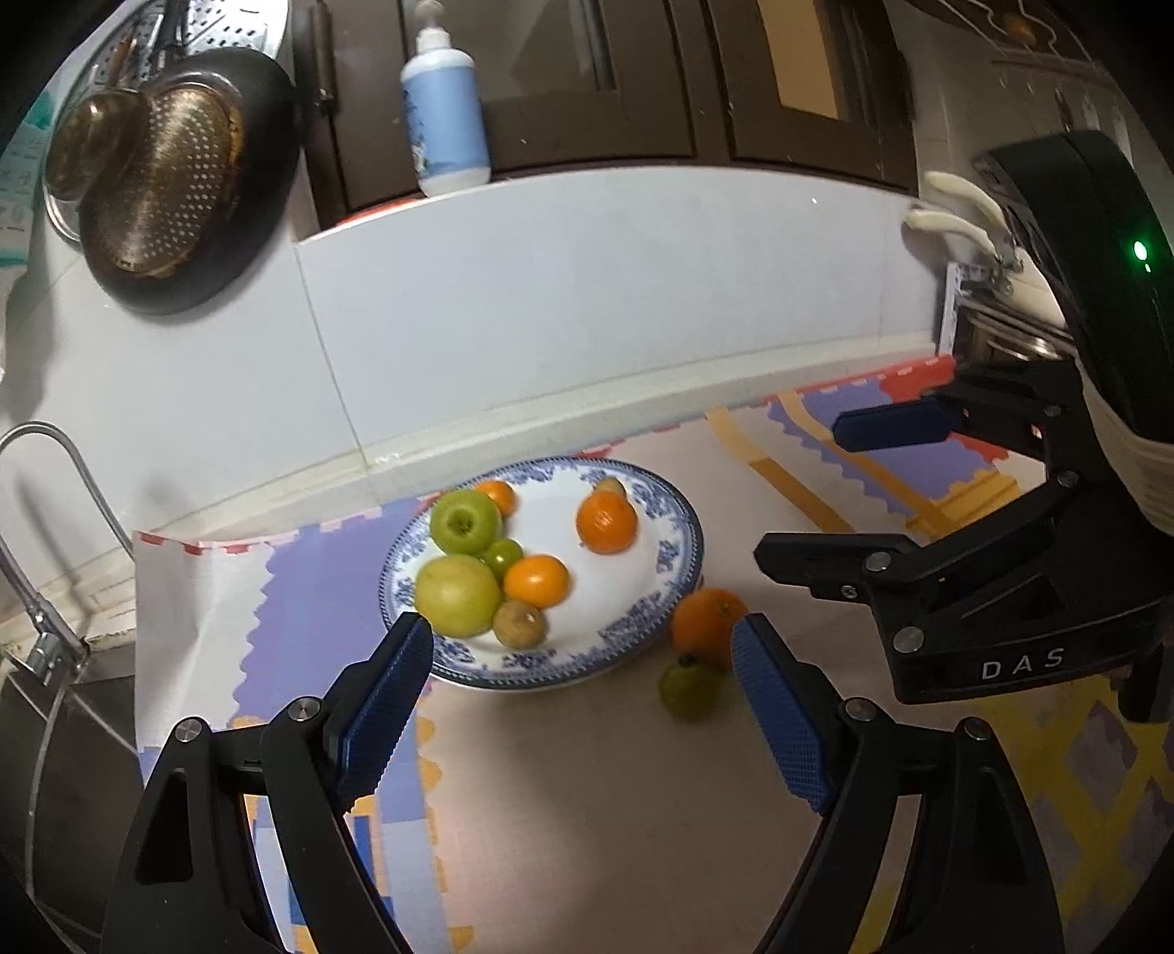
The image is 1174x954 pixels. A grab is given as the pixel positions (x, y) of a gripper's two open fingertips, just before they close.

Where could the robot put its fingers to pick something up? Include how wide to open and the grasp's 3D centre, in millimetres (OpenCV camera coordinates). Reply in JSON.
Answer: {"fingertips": [[563, 539], [659, 542]], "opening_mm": 65, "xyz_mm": [19, 28, 297]}

